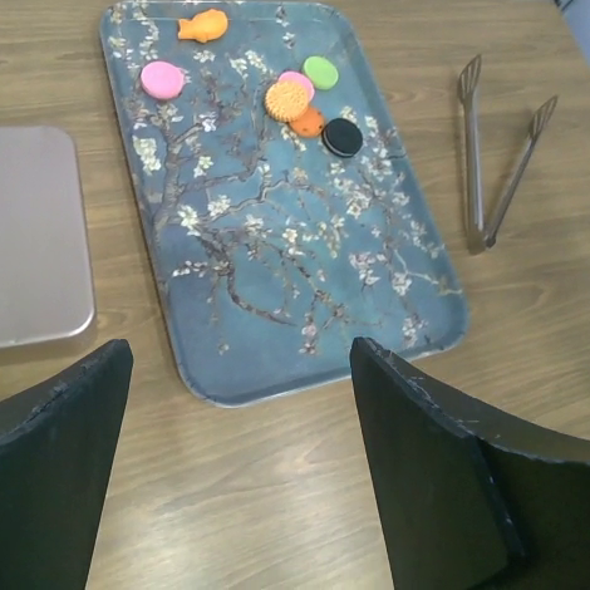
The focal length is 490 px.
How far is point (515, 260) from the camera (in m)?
0.576
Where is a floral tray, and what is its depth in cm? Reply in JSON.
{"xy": [293, 250], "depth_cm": 49.4}
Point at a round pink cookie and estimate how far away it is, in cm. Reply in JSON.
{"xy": [161, 78], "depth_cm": 51.5}
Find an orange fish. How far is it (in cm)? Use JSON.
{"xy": [209, 25], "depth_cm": 54.9}
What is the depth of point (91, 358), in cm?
12.6
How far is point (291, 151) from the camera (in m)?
0.535
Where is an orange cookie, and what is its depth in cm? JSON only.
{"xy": [286, 97], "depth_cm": 54.4}
